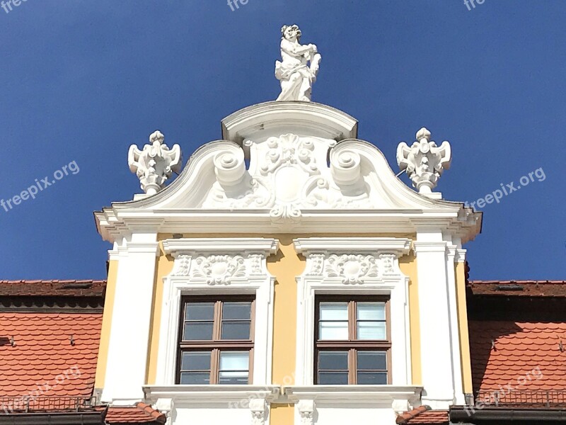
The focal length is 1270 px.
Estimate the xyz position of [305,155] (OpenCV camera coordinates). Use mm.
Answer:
(327, -810, 18062)

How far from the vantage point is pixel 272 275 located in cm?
1675

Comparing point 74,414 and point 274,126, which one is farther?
point 274,126

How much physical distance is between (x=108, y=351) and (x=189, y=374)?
109cm

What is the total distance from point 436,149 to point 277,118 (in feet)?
7.60

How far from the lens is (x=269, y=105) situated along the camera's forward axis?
59.6ft

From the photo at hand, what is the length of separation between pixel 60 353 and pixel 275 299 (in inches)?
120

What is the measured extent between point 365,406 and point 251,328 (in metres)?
1.92

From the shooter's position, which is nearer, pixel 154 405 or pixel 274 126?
pixel 154 405

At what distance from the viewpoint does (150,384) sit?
617 inches

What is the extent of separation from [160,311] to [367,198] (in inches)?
131

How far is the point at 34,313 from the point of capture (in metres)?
18.0

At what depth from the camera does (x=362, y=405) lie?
15.4m

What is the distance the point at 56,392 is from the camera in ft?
53.4

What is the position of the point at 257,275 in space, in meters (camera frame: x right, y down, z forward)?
(-0.33, 0.82, 16.70)

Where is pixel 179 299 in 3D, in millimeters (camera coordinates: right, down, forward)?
(-1359, 1136, 16656)

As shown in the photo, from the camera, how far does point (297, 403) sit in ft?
50.6

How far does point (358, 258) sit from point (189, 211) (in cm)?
239

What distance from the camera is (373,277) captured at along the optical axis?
1672 cm

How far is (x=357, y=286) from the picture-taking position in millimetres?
16609
